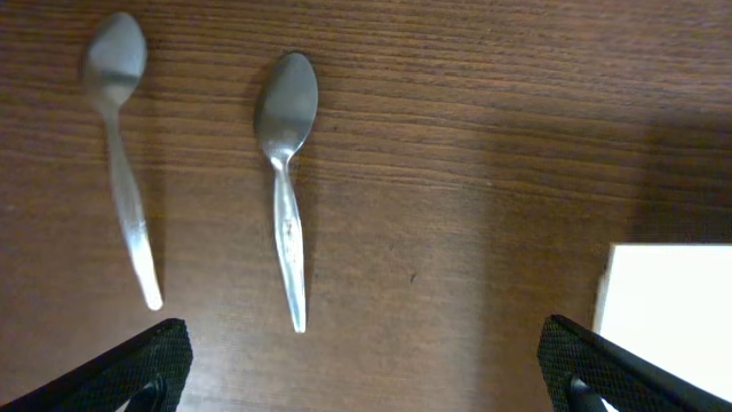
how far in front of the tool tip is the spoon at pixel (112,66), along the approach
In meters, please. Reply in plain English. The fingertips would draw even with the spoon at pixel (112,66) after a forward move of 0.092 m.
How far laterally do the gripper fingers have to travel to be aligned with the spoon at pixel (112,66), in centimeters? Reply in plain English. The arm's lateral step to align the jaws with the spoon at pixel (112,66) is 10.6 cm to the left.
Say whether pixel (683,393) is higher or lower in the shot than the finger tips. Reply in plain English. Pixel (683,393) is lower in the shot.
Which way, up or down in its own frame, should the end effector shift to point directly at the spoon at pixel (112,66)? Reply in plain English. In the gripper frame, the vertical direction toward the spoon at pixel (112,66) is up.
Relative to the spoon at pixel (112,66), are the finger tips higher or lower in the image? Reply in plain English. In the image, the finger tips appear lower than the spoon at pixel (112,66).
